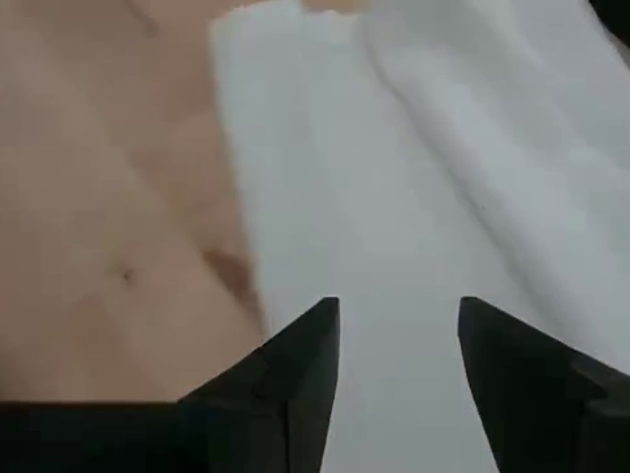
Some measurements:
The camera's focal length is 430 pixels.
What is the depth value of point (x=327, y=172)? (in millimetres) 192 mm
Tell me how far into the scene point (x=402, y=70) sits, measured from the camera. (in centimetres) 20.4 cm
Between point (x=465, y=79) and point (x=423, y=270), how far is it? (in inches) 3.8 in
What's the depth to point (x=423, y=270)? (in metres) 0.179 m
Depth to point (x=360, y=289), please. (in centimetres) 17.8 cm
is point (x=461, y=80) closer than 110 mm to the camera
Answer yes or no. No
